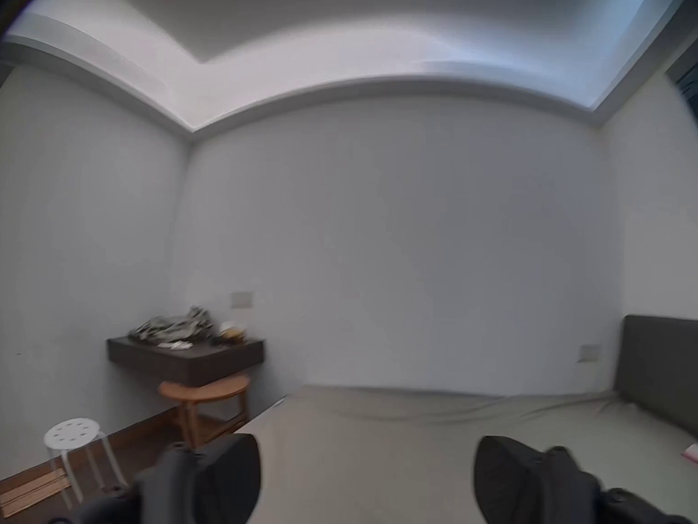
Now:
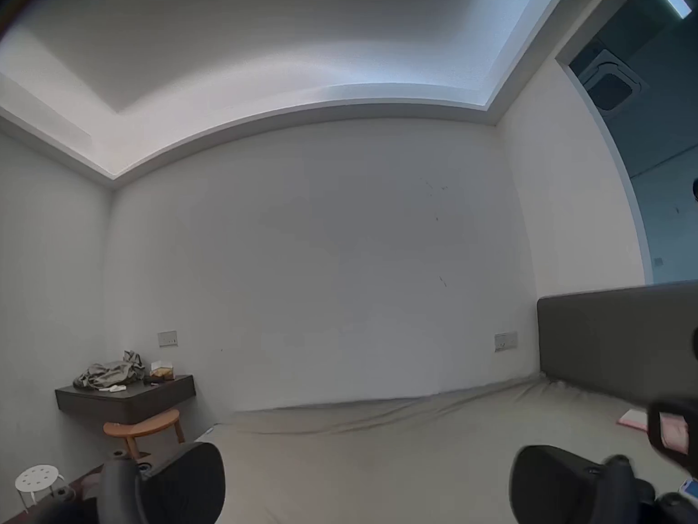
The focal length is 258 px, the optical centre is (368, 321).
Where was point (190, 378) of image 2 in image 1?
[261, 344]
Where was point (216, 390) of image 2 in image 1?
[288, 358]
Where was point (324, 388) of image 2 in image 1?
[406, 373]
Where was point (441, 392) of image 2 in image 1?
[521, 395]
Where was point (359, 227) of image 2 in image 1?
[465, 210]
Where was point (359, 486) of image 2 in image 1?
[460, 487]
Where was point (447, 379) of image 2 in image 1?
[529, 382]
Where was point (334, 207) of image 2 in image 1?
[439, 186]
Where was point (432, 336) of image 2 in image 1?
[523, 336]
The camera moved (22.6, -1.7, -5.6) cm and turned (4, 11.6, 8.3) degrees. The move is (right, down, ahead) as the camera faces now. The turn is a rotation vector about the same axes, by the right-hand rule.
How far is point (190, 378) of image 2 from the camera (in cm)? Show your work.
Match in image 1: (261, 344)
Lens distortion: too large to triangulate
Depth ≈ 137.5 cm
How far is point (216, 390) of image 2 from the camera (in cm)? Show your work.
Match in image 1: (288, 358)
Lens distortion: too large to triangulate
Depth ≈ 141.1 cm
